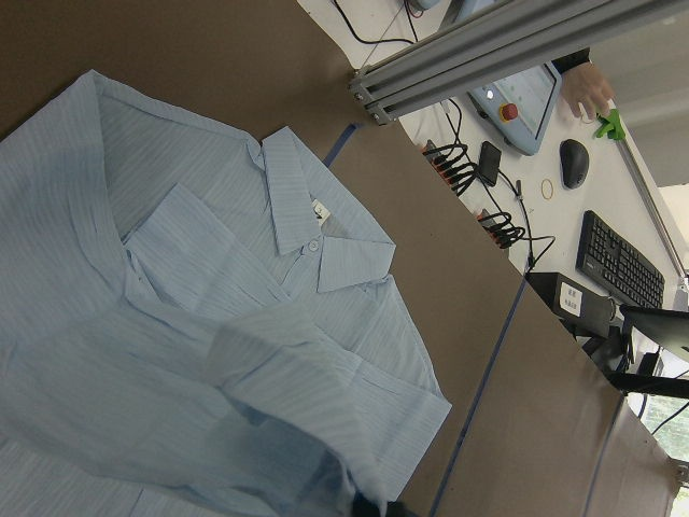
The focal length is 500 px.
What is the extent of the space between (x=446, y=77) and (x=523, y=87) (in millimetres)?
530

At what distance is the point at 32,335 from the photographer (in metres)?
0.388

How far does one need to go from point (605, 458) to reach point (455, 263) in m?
0.571

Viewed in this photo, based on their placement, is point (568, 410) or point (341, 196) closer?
point (341, 196)

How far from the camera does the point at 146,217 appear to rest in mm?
451

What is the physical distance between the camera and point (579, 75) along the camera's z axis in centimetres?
103.2

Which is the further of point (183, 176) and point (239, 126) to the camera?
point (239, 126)

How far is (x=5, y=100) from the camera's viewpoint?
0.389 metres

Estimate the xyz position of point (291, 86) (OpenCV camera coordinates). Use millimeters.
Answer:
(-59, -193, 553)

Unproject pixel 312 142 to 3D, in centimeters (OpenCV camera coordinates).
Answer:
(-3.7, -13.5, 56.8)

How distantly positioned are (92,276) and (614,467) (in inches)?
39.94

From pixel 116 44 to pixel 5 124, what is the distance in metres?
0.118

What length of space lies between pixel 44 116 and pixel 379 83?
337 mm

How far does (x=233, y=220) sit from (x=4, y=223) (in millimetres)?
192

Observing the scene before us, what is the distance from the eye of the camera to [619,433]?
1004 millimetres

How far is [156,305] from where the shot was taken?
44.8 cm

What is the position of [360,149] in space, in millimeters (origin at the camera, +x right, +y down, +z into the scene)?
(18, -137, 610)

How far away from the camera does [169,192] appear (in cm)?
46.5

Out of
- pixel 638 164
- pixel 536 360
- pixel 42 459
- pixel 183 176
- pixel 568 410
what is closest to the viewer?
pixel 42 459

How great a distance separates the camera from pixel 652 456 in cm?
110.1

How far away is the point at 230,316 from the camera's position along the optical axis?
495mm

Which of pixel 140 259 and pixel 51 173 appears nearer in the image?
pixel 51 173

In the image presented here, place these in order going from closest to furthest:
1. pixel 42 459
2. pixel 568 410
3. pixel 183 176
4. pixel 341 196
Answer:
1. pixel 42 459
2. pixel 183 176
3. pixel 341 196
4. pixel 568 410
